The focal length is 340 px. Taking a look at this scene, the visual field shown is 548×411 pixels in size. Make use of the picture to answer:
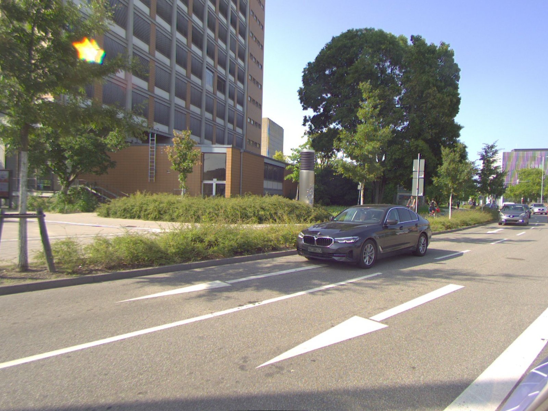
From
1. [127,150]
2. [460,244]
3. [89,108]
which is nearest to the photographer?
[89,108]

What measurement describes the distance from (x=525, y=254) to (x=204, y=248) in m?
9.32

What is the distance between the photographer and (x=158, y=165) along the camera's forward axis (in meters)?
26.8

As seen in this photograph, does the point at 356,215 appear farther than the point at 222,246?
Yes

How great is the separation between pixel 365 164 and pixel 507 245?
5.84m

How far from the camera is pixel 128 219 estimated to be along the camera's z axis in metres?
17.7

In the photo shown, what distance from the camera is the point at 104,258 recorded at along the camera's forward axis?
276 inches

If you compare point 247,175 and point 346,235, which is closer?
point 346,235

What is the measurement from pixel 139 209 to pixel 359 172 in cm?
1205

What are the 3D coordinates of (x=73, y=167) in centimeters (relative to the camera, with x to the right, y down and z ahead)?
(-1441, -262, 2420)

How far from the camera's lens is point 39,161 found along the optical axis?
22.2 m

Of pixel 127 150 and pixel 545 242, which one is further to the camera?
pixel 127 150

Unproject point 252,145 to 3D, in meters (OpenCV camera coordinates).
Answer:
(-3.86, -10.43, 60.84)

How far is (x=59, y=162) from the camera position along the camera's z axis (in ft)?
76.5

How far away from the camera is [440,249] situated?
11243 mm

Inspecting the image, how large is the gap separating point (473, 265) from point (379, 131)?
6.81m

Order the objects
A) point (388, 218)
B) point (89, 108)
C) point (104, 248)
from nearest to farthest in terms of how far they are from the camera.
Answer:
1. point (89, 108)
2. point (104, 248)
3. point (388, 218)

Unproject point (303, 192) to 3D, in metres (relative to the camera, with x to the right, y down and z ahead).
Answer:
(1.80, -0.79, 20.89)

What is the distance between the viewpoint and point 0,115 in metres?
6.51

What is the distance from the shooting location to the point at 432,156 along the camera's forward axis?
1206 inches

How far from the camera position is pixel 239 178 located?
88.1ft

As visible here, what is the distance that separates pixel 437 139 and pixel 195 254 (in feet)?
111

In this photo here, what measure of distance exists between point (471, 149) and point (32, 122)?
37.2 m
